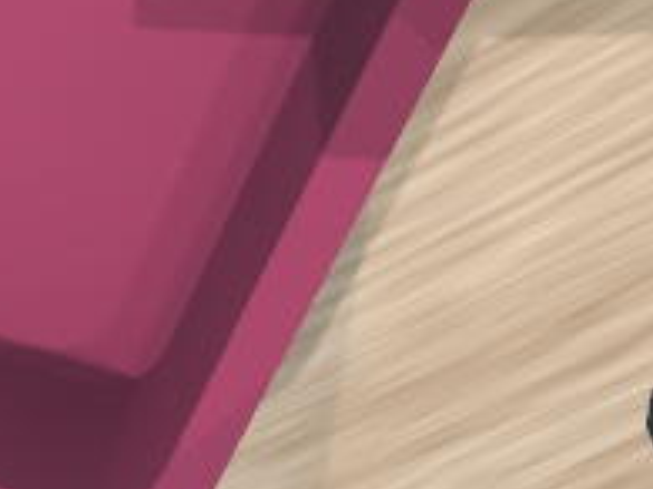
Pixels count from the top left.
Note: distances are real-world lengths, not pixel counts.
> how far apart the spot at pixel (71, 102) and the spot at pixel (1, 8)
1.6 cm.
> how far apart the spot at pixel (215, 88) and the spot at pixel (142, 363)
4.7 cm.
> Work out how far the spot at pixel (215, 88) is from the camera's viewpoint.
18.8 cm.
> In this picture, how far from the camera is the spot at pixel (71, 102)?
18.7 cm.
> How far into the scene is the spot at pixel (1, 8), counting from the camera?
17.9 cm.
> What's the distance to the spot at pixel (142, 363) from the camera position?
21.1 cm.
